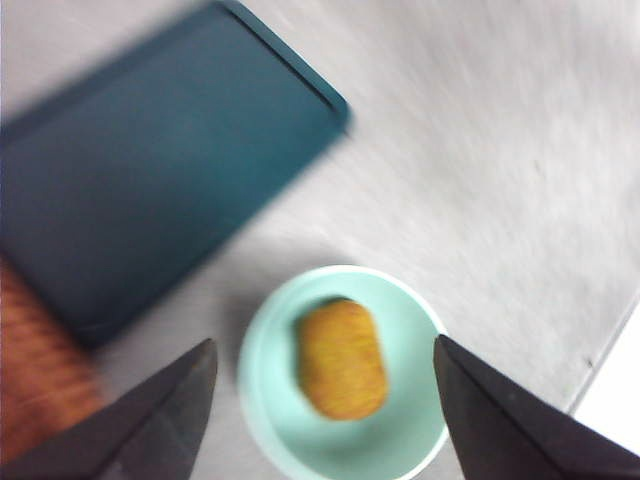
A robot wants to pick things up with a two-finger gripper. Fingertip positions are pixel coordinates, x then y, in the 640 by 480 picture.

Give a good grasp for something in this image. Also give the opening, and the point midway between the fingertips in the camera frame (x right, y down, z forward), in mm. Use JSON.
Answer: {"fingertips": [[279, 374], [387, 351]], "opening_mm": 73, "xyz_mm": [5, 78, 291]}

